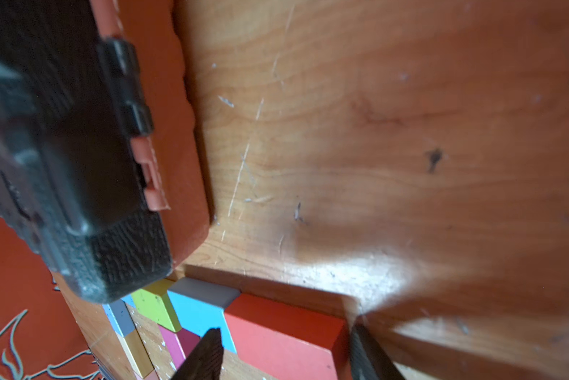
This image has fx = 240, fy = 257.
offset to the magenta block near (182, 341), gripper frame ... 78 mm to the left; 77 mm down; 55 mm forward
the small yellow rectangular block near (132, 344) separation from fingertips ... 299 mm
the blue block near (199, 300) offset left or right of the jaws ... 50 mm to the left
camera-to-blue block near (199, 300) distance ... 135 mm
